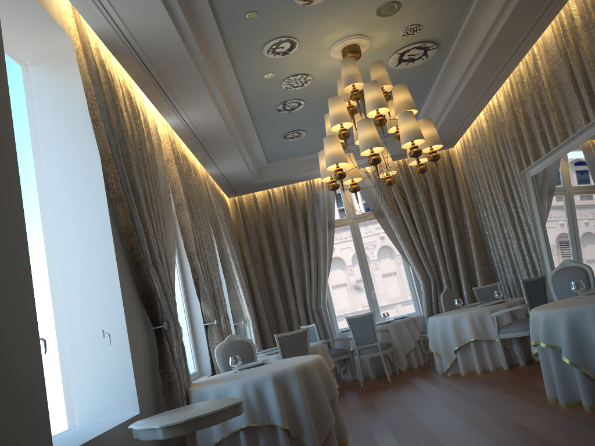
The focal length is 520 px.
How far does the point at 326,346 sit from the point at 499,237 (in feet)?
12.9

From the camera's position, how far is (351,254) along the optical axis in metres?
17.6

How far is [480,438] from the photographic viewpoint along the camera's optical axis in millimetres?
4108

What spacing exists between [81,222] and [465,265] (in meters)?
8.07

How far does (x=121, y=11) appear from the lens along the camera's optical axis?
438cm

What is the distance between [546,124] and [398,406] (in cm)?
434

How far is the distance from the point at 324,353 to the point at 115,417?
3908 millimetres

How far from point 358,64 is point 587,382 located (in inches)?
180

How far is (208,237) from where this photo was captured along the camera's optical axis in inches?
310

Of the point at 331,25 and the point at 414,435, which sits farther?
the point at 331,25

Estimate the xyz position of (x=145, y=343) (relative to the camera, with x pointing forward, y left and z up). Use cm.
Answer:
(472, 139, -110)

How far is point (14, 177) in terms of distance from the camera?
3.13 metres

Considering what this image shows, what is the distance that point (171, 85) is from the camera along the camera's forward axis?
19.0 feet

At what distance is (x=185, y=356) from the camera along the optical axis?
16.3 ft

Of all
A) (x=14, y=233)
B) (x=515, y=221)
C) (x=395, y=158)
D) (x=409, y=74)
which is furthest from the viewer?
(x=395, y=158)

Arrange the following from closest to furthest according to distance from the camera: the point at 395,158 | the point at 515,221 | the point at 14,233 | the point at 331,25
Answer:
the point at 14,233 → the point at 331,25 → the point at 515,221 → the point at 395,158

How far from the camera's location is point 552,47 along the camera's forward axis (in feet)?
22.1

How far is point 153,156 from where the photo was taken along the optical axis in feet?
19.7

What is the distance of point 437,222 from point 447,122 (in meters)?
2.34

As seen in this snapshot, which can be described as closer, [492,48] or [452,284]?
[492,48]

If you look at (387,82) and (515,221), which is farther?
(515,221)

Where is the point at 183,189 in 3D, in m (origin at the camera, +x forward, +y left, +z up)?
(7.10, 1.57, 0.46)

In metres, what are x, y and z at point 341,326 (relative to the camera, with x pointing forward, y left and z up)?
(17.23, -1.47, -3.47)
